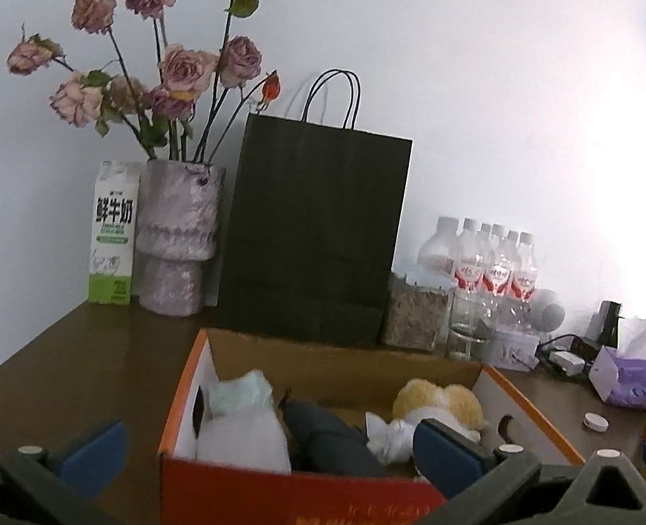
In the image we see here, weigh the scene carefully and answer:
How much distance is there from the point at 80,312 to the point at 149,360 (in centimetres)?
19.7

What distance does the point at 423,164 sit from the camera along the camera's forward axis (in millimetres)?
787

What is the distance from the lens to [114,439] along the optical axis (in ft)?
0.375

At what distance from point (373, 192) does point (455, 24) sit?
40.0 centimetres

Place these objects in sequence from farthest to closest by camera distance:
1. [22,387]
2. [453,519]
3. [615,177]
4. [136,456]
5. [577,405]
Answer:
[615,177], [577,405], [22,387], [136,456], [453,519]

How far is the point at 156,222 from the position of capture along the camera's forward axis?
2.128ft

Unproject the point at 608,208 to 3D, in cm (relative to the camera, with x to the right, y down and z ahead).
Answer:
(62.4, -13.4, 83.4)

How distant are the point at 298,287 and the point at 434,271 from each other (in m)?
0.253

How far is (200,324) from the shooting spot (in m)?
0.664

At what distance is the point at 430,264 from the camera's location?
0.806 metres

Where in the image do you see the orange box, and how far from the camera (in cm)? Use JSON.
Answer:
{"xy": [286, 495], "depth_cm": 24.7}

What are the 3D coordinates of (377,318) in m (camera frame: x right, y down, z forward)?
(0.087, 0.086, 0.703)

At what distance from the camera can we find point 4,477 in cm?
6.7

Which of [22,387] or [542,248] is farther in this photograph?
[542,248]

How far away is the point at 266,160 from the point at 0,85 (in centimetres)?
58.9

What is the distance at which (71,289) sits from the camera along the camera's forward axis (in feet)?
2.523

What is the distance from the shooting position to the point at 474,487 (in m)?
0.076

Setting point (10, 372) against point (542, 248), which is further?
point (542, 248)
